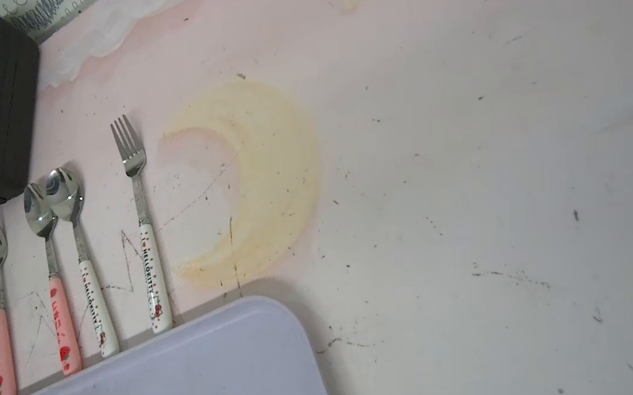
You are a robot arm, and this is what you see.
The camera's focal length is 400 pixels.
farther from camera (point [235, 210] vs point [476, 298])	point [235, 210]
viewer distance to point [326, 189] (cm)	27.1
depth order point [388, 185] vs point [150, 34] - farther	point [150, 34]
distance from camera to point [627, 78] (cm)	24.5
real distance point [326, 189] to point [235, 210] (cm)	6.6
point [476, 298] distance from point [388, 185] (cm)	7.3
camera depth of point [574, 118] (cm)	24.6
